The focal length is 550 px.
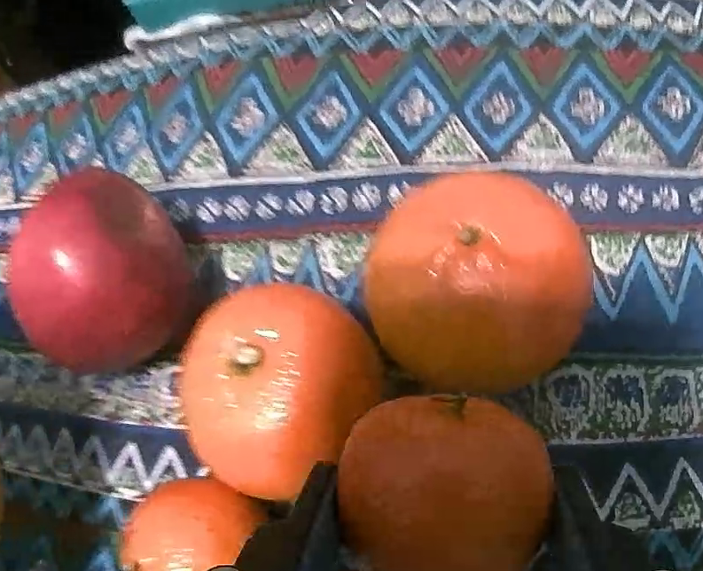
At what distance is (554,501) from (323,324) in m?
0.08

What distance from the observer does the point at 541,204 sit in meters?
0.14

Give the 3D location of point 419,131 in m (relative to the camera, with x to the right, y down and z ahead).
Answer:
(0.026, -0.063, 0.215)

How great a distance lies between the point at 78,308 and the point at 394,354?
0.333 ft

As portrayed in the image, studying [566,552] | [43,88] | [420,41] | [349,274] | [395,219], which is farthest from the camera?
[43,88]

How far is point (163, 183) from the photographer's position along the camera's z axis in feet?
0.78

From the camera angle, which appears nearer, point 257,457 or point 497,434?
point 497,434

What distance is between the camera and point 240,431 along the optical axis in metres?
0.14

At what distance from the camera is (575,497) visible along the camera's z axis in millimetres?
91

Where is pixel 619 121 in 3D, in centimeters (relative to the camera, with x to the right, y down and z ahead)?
(10.4, -6.8, 19.3)

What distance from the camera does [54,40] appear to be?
0.60 meters

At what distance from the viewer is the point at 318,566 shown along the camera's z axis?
87mm

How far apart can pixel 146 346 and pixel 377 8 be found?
17.6cm

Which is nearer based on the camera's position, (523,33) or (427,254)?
(427,254)

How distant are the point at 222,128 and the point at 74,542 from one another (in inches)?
7.27

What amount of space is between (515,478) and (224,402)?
0.08 meters

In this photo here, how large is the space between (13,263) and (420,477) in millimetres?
160

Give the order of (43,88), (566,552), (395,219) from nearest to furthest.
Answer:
(566,552) < (395,219) < (43,88)

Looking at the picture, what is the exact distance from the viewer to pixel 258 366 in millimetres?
140

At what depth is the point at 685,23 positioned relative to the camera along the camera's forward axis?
0.19 metres

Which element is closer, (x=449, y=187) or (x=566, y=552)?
(x=566, y=552)

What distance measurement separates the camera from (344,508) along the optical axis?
0.10 meters

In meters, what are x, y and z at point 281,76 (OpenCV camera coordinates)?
(-0.034, -0.093, 0.233)
